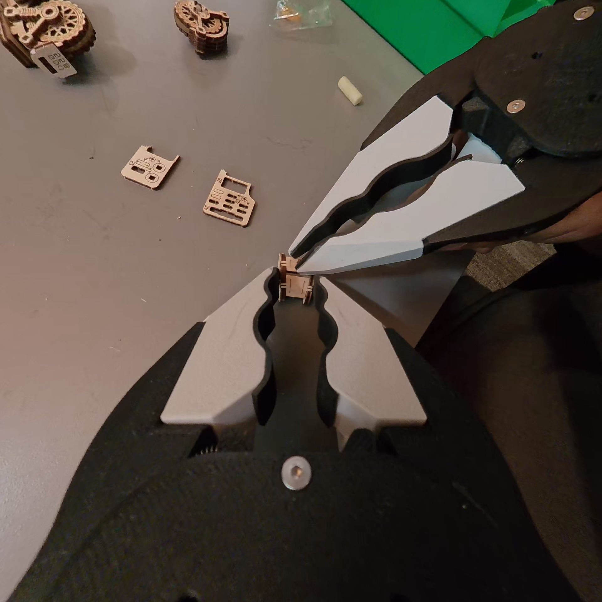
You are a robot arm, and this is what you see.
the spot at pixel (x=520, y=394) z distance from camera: 0.139 meters.
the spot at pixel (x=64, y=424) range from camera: 0.110 meters.
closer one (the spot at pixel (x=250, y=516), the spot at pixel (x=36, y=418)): The spot at pixel (x=250, y=516).
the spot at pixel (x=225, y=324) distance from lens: 0.094 meters.
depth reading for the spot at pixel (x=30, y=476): 0.102 meters.
